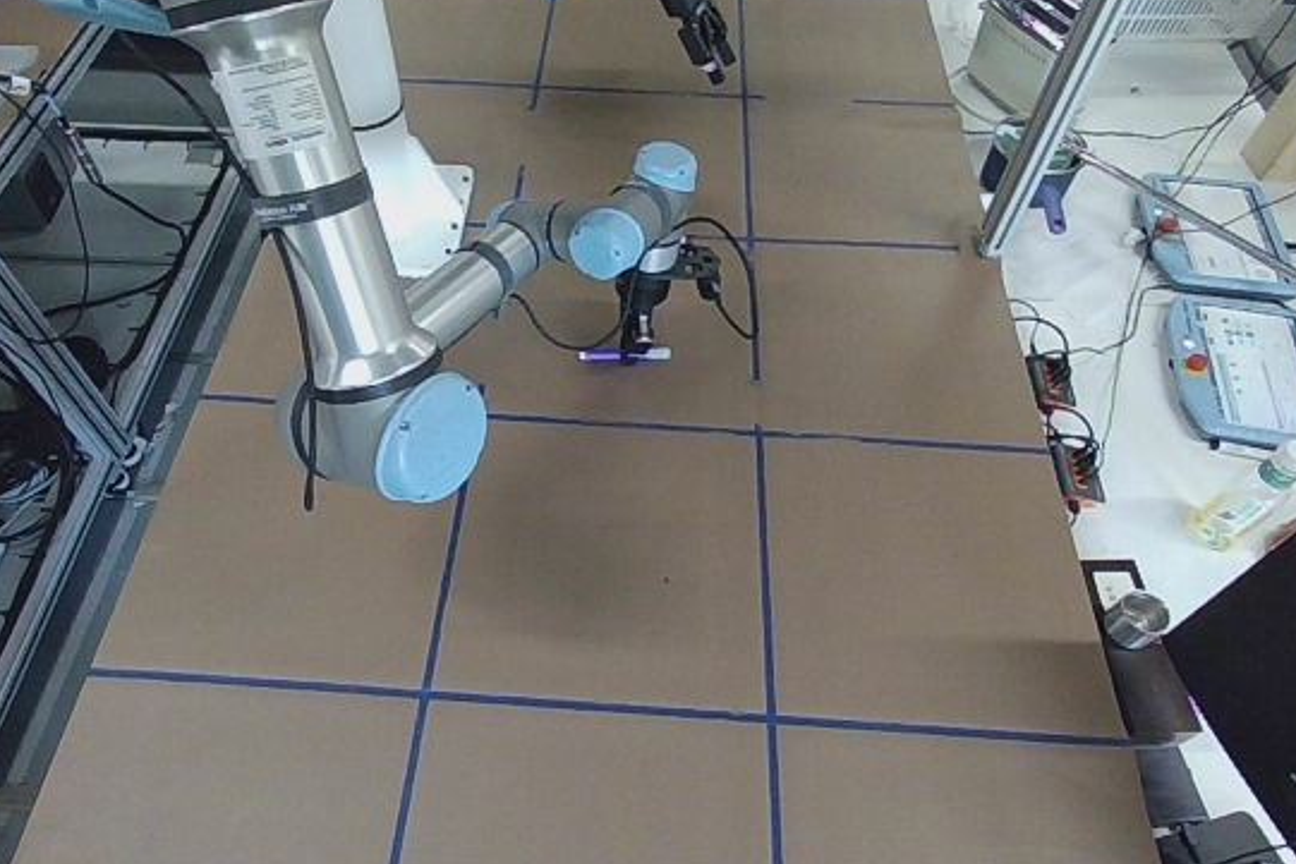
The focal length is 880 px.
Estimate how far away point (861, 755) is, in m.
0.983
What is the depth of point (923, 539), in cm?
114.5
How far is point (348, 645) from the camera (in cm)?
105.7
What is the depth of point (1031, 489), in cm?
118.0
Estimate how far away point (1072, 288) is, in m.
1.543
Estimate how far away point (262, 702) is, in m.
1.018
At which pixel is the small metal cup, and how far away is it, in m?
(1139, 621), 1.089 m
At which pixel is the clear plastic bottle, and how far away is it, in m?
(1222, 522), 1.212 m
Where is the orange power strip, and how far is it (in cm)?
(1052, 379), 137.9 cm
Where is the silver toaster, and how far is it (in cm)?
(1021, 29), 174.4 cm
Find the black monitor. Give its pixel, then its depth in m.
(1273, 652), 0.853 m
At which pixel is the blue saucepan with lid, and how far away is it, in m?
(1072, 151), 1.632 m
